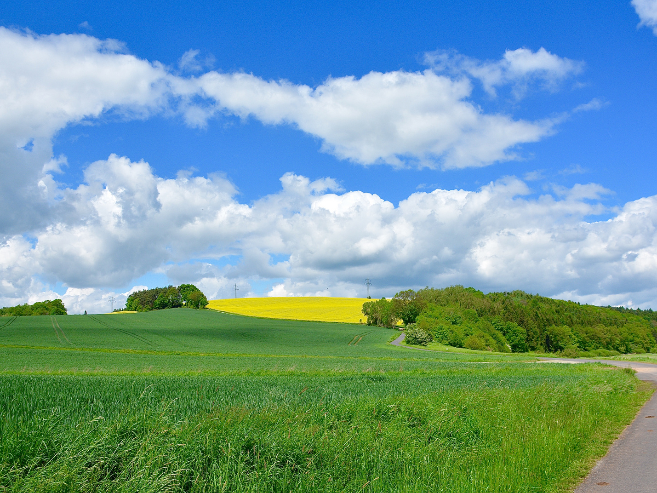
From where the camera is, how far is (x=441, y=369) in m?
35.2

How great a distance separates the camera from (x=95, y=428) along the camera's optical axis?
21.9 ft

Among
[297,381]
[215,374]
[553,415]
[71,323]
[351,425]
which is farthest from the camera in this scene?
[71,323]

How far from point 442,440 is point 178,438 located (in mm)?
5374

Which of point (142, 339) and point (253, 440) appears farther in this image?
point (142, 339)

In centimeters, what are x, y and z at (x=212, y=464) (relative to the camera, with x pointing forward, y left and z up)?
(628, 164, -312)

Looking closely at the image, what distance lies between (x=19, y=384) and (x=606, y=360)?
64.6m

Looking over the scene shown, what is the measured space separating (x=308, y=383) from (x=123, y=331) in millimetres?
59820

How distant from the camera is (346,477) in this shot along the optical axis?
699cm

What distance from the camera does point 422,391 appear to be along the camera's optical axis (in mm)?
15423

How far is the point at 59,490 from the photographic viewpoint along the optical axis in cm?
528

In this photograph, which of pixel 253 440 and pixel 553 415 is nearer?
pixel 253 440

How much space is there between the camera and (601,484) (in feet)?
24.3

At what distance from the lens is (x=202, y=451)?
674 cm

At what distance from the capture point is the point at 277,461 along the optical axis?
22.3 feet

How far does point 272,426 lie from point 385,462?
214 cm

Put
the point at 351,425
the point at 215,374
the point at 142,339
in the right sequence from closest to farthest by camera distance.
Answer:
1. the point at 351,425
2. the point at 215,374
3. the point at 142,339

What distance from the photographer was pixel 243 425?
758 centimetres

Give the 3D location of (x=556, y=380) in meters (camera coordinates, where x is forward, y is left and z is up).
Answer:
(23.39, -12.44, -7.34)

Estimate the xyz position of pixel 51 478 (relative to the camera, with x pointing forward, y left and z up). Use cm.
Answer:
(530, 328, -276)

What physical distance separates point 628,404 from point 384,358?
36455 millimetres

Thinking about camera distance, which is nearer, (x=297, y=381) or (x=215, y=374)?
(x=297, y=381)

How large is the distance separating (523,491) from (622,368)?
1407 inches
